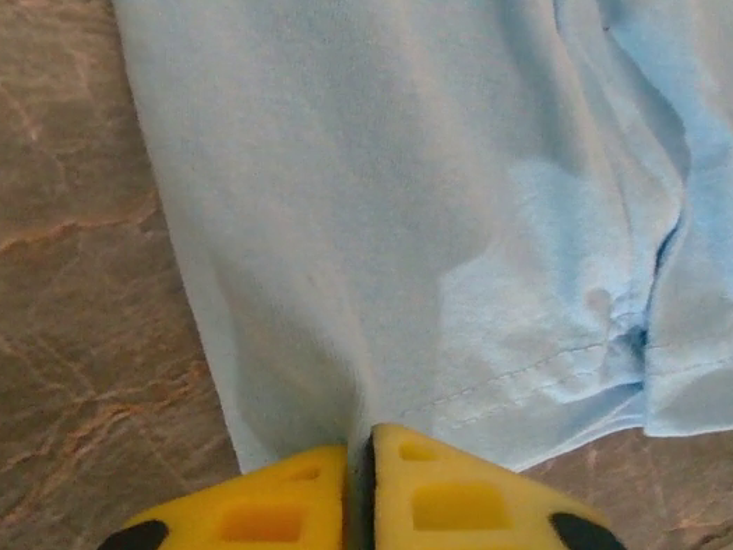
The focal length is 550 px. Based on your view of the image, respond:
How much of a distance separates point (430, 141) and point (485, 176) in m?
0.01

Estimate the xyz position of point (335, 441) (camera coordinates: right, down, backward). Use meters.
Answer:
(-0.006, 0.030, -0.100)

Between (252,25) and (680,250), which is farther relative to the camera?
(680,250)

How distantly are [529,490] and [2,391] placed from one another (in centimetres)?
7.9

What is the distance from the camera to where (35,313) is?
85mm

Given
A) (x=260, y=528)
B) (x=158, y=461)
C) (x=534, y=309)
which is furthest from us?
(x=534, y=309)

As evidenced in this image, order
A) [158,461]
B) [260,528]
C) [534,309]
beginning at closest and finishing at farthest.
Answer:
[260,528]
[158,461]
[534,309]

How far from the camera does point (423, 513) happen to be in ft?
0.24

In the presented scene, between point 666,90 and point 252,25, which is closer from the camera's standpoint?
point 252,25

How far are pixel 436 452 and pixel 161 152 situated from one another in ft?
0.21

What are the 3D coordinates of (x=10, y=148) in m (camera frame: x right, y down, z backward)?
(-0.054, -0.019, -0.080)

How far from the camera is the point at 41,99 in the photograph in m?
0.08

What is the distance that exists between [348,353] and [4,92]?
2.71 inches

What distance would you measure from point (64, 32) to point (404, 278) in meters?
0.07

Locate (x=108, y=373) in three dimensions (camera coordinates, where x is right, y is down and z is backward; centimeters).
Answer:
(-4.3, 1.6, -9.1)

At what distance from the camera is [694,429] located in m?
0.14

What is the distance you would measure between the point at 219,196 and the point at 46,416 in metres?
0.04

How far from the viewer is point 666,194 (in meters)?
0.13

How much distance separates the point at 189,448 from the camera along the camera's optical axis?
0.10m

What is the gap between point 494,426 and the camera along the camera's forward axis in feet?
0.40

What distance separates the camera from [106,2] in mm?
82

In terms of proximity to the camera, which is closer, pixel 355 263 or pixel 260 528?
pixel 260 528

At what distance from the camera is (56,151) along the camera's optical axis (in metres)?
0.08
